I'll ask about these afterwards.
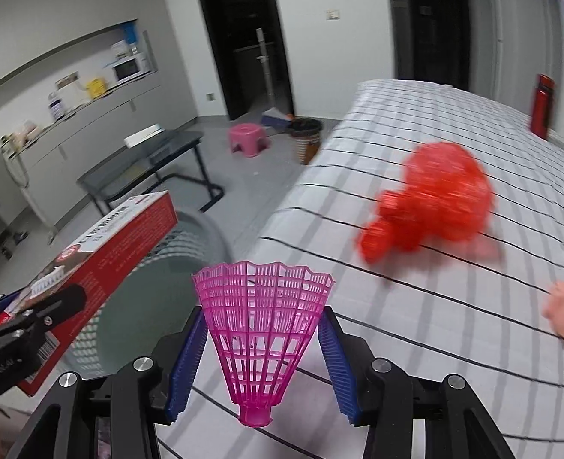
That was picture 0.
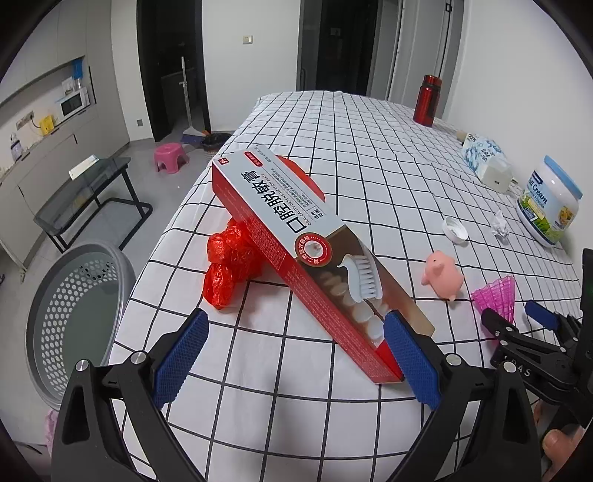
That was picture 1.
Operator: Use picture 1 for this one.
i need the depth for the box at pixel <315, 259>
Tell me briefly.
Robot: Somewhere near 14.1cm.
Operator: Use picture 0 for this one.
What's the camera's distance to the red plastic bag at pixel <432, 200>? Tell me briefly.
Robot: Roughly 18.7cm.
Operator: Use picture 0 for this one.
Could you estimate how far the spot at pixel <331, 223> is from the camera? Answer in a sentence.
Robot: Its depth is about 24.7cm.
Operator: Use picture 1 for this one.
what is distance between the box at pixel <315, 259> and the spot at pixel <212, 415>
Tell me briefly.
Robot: Straight line: 13.5cm.
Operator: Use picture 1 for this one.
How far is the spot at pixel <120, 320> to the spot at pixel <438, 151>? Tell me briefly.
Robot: approx 67.8cm
